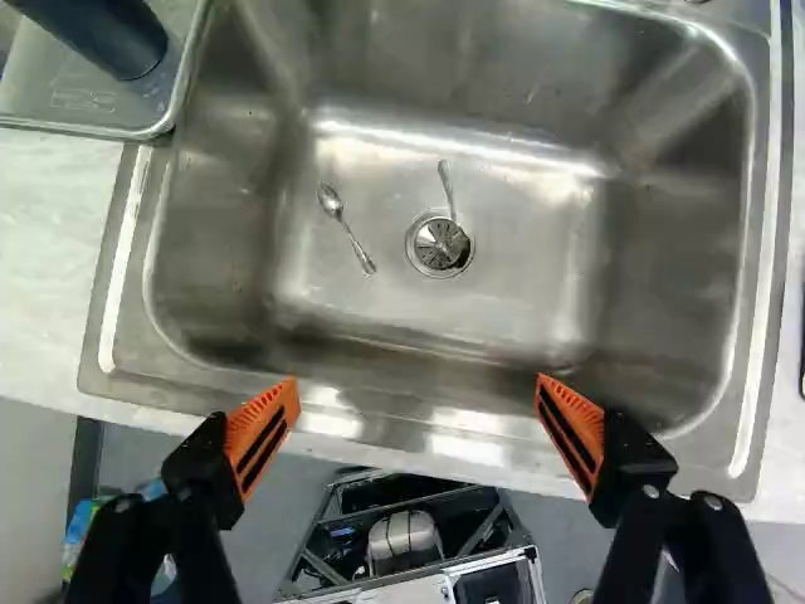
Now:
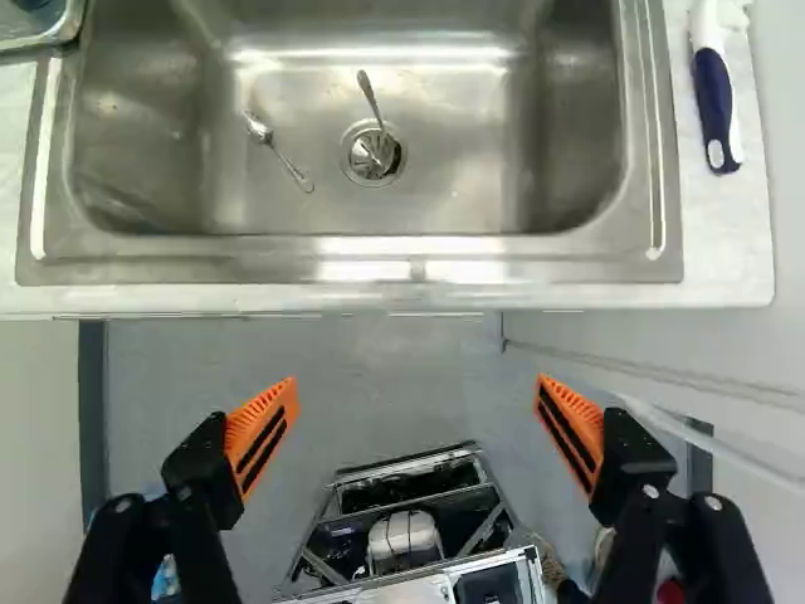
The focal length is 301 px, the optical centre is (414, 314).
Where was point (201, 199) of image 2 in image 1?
[261, 261]
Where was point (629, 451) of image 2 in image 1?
on the gripper
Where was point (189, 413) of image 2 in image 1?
hidden
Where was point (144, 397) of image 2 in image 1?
hidden
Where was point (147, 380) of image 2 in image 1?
hidden
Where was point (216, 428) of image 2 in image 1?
on the gripper
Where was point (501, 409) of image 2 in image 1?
hidden
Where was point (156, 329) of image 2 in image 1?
hidden
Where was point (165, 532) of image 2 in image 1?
on the gripper
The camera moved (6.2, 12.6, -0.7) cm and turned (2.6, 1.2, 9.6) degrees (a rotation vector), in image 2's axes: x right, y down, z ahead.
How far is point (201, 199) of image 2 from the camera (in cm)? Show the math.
Match in image 1: (261, 261)
Lens distortion: small
Without the rotation = (261, 261) rotated by (-2.6, -1.2, -9.6) degrees = (248, 301)
Parallax in y = 301 − 199 = 102 px
Pixels from centre = 301 − 314 = -13 px
Depth = (focal length × move down − pixels from centre × move ahead) / parallax = (301 × 12.6 − (-13) × (-0.7)) / 102 = (3792.6 − 9.1) / 102 = 3783.5 / 102 = 37.1 cm
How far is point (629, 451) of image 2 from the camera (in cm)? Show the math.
Match in image 1: it moves with the camera, so can't triangulate
Depth ≈ 11.0 cm
